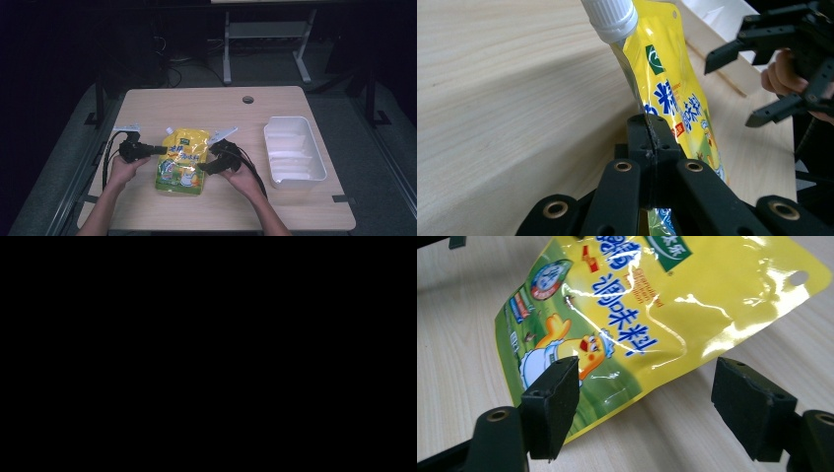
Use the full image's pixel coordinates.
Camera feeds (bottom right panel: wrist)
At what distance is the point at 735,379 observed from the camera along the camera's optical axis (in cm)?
8.4

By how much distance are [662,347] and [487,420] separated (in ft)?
0.303

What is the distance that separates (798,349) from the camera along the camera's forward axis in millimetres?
177

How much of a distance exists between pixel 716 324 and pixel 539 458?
0.107m

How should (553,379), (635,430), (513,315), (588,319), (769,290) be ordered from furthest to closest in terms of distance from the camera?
(513,315) → (635,430) → (588,319) → (769,290) → (553,379)

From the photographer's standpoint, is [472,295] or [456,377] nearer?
[456,377]

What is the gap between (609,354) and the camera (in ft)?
0.430

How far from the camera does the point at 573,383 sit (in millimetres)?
88

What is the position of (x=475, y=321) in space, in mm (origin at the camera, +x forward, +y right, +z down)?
(234, -165, -36)

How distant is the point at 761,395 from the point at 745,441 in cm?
2.0

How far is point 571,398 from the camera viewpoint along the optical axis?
0.280ft

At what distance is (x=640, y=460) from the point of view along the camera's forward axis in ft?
0.491

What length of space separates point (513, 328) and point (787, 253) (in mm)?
193

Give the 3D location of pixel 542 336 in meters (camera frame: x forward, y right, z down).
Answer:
(0.154, -0.060, -0.012)

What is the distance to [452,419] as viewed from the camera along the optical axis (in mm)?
179

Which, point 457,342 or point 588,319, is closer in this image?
point 588,319

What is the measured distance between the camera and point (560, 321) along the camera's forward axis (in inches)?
5.84

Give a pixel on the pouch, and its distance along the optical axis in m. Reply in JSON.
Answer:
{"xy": [652, 310], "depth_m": 0.130}
